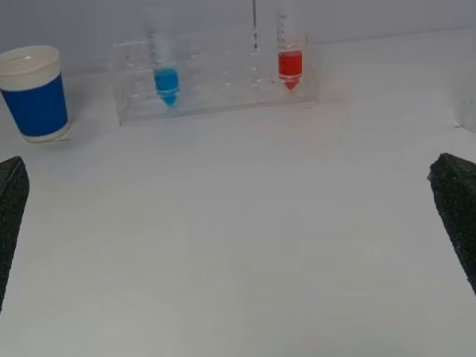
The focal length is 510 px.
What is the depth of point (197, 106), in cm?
62.2
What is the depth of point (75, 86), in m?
0.721
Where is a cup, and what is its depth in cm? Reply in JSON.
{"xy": [21, 67], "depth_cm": 56.8}
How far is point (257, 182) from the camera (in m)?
0.492
